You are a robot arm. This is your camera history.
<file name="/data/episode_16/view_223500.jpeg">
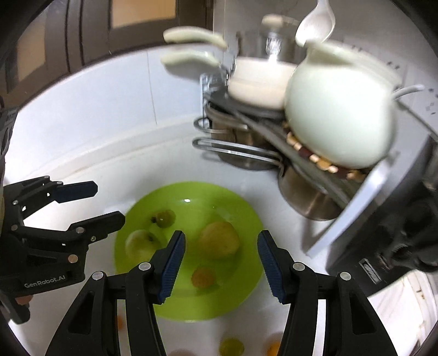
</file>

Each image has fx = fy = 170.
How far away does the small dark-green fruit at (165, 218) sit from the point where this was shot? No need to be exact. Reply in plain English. I'd estimate 9 in.
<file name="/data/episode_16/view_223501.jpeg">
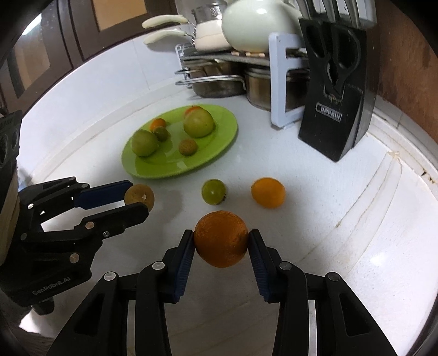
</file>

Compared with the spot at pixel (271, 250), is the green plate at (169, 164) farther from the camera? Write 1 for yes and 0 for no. 1
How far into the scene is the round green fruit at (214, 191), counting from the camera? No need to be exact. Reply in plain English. Close to 7 in.
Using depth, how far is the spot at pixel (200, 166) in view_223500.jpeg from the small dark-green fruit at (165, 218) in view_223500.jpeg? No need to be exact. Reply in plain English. The distance is about 6 in.
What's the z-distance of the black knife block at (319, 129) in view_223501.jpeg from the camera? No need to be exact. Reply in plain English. 8 in from the camera.
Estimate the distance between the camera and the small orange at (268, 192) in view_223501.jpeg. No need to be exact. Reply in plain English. I'd estimate 7 in.
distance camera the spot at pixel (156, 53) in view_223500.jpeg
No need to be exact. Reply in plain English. It's about 10 in away.
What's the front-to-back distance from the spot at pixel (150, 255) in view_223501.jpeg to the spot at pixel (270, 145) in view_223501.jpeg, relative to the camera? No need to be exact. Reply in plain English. Just about 3 in.
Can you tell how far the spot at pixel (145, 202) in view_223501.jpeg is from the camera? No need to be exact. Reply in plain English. Close to 5 in.
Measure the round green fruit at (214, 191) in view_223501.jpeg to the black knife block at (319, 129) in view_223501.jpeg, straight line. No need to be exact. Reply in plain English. It's about 7 in.
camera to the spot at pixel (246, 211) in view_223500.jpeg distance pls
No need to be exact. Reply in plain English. Close to 10 in.
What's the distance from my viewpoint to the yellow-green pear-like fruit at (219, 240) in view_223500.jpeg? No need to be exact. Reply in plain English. Maybe 8 in.
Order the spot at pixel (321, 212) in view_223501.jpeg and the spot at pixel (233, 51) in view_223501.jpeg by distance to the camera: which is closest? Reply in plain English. The spot at pixel (321, 212) in view_223501.jpeg is in front.
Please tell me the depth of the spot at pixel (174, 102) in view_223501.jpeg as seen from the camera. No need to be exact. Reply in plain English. The camera is 17 in from the spot at pixel (174, 102) in view_223501.jpeg.
